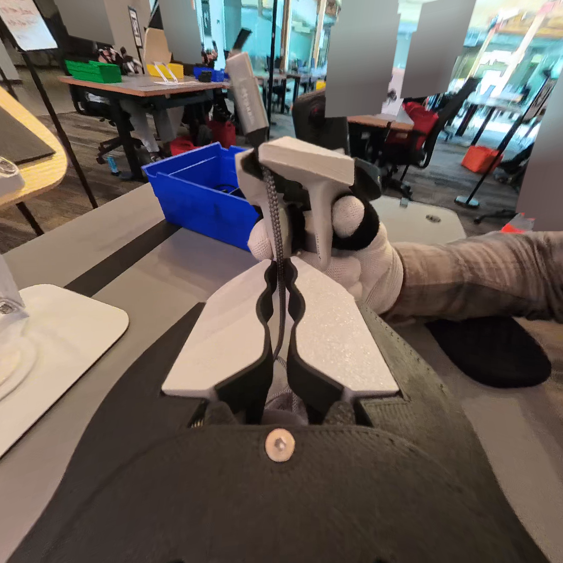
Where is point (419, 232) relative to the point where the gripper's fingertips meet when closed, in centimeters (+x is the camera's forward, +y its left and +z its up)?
(38.1, -30.6, 9.8)

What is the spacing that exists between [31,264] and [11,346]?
6.49 inches

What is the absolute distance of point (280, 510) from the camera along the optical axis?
0.04 metres

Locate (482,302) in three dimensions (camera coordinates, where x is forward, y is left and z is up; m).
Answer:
(0.282, -0.240, -0.025)

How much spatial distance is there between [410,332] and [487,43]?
7286 mm

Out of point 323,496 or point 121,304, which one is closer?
point 323,496

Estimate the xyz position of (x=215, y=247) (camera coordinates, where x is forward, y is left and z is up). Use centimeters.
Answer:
(41.9, 11.7, 6.0)

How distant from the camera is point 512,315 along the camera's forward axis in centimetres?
31.0

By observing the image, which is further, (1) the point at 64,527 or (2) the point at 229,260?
(2) the point at 229,260

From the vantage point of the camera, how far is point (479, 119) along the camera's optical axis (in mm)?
4835

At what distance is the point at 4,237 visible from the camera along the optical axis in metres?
1.50

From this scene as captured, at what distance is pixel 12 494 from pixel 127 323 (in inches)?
6.16

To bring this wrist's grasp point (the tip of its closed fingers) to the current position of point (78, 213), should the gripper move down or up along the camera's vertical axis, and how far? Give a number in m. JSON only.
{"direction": "up", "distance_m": 0.503}

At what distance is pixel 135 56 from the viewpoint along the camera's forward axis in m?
3.67

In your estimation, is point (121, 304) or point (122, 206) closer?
point (121, 304)

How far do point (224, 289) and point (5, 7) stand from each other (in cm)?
167.6

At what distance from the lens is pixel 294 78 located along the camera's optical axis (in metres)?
4.83

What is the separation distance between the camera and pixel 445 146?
15.192ft

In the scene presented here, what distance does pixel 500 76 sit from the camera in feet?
14.86

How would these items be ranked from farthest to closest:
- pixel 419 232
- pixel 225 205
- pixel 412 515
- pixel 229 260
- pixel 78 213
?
pixel 78 213, pixel 419 232, pixel 229 260, pixel 225 205, pixel 412 515

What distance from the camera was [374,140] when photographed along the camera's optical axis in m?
2.04

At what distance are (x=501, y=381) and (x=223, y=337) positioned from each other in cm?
34.4

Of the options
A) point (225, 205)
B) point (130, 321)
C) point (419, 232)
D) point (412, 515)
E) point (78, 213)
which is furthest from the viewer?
point (78, 213)

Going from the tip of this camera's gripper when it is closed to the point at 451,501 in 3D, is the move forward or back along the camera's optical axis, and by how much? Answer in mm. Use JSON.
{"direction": "back", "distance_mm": 101}

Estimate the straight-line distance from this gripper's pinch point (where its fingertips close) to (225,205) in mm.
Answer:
258

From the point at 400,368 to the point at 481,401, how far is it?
290mm

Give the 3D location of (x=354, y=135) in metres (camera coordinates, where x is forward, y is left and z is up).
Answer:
(1.559, -0.481, 0.967)
